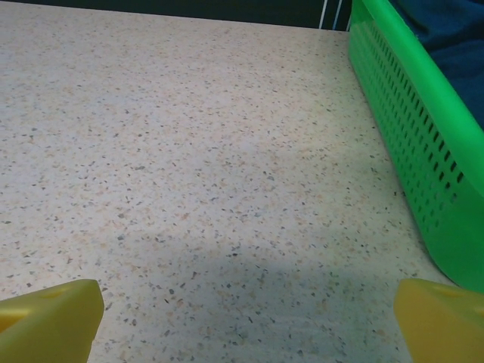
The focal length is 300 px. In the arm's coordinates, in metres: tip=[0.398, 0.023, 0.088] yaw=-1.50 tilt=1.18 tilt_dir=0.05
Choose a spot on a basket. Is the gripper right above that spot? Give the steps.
Basket: pixel (432, 135)
Going straight down, the gripper lands at: (239, 351)
Gap right in the picture: about 0.105 m
Gap up in the picture: about 0.092 m
Picture right, in the arm's axes = (cos(yaw), sin(yaw)) = (cos(-1.50), sin(-1.50)) = (0.071, -0.997)
Picture up, in the arm's axes = (-sin(yaw), cos(yaw)) = (0.997, 0.071)
Move = gap right * picture right + gap up * picture up = 0.105 * (0.071, -0.997) + 0.092 * (0.997, 0.071) = (0.099, -0.098) m
New position = tip + move = (0.398, 0.023) + (0.099, -0.098) = (0.497, -0.075) m
Distance to move = sqrt(0.099^2 + (-0.098)^2) = 0.139 m
Lined up (within 0.02 m)? 0.139 >= 0.02, so no
